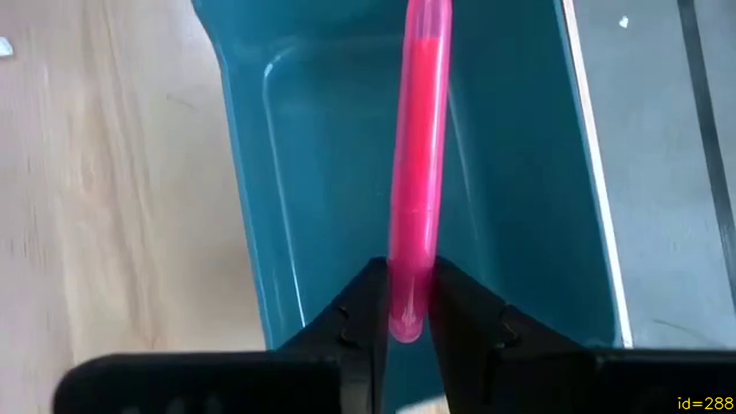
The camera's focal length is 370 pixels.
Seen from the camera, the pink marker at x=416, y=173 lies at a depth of 8.7 cm.
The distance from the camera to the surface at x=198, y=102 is 20.0 cm.
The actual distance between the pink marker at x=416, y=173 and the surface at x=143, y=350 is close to 18.0 cm.
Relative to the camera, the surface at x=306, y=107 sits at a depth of 20.9 cm.
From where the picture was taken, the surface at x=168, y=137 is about 19.5 cm away.
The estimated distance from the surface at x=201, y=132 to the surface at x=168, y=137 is 1.7 cm.
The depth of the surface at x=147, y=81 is 19.5 cm.
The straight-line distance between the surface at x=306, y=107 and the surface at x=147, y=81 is 8.4 cm.
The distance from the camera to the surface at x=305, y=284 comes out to 20.3 cm.
